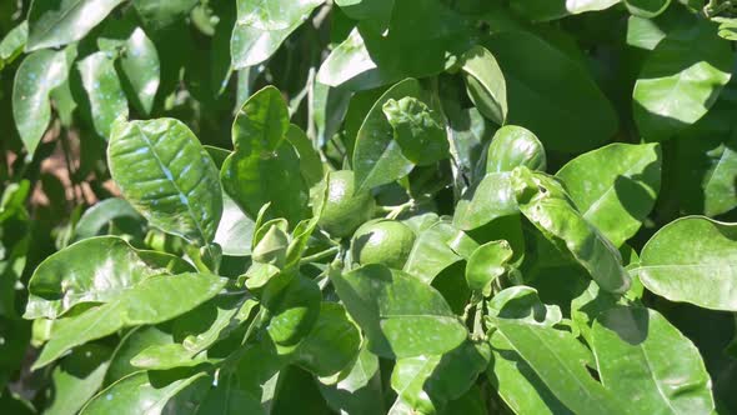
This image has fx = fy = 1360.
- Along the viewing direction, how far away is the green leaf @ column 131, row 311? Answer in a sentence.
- From the lens, the green leaf @ column 131, row 311 is about 25 inches away.
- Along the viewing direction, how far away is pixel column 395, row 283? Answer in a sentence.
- From the lens, pixel column 395, row 283 is about 25 inches away.
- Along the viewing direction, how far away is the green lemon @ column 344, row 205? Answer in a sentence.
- From the lens, the green lemon @ column 344, row 205 is about 30 inches away.
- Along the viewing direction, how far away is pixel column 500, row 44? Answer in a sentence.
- From the lens, pixel column 500, row 44 is about 32 inches away.
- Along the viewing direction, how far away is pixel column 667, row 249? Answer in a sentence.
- From the lens, pixel column 667, row 249 is about 27 inches away.
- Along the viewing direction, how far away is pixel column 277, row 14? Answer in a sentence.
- From the lens, pixel column 277, row 14 is about 29 inches away.
